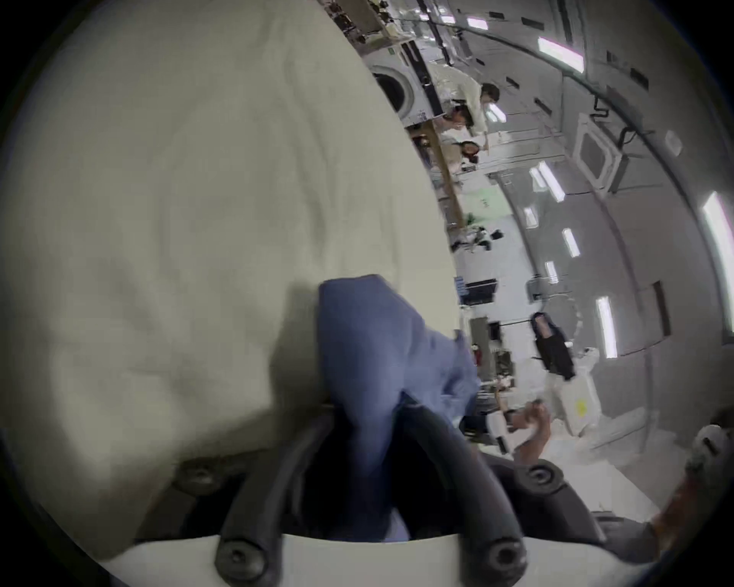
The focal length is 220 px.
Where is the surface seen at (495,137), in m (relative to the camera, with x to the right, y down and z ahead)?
(3.961, -4.845, 4.804)

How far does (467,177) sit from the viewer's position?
5.930 m

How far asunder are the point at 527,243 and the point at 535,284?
155.8 centimetres

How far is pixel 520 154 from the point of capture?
479.8 centimetres

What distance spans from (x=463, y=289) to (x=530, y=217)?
8308 mm

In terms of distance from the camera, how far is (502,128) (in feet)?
16.019

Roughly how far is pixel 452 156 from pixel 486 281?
3.904m

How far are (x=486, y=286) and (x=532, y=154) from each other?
15.581 feet

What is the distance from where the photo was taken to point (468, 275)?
4.904 metres

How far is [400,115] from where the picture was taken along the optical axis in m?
1.105

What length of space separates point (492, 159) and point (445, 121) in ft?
17.291

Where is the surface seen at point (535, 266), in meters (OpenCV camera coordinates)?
(5.924, -0.988, 6.188)

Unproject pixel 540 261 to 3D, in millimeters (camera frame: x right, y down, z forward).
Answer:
(6160, -1171, 6096)

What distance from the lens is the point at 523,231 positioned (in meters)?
6.522

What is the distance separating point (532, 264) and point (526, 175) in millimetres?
3707

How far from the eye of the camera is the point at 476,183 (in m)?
5.862

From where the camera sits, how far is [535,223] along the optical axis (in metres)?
6.259

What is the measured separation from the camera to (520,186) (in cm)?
651.8
